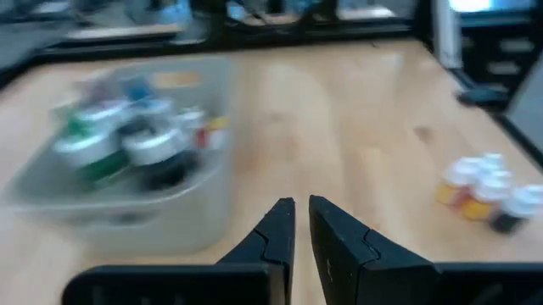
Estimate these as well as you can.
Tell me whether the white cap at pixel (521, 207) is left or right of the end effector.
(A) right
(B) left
A
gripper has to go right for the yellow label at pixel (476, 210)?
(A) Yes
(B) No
A
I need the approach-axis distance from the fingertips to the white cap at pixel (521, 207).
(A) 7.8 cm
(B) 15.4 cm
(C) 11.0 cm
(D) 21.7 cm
A
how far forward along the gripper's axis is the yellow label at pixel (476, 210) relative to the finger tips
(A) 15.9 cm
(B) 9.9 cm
B
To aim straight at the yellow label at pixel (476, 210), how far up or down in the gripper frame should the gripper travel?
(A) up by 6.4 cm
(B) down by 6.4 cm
B
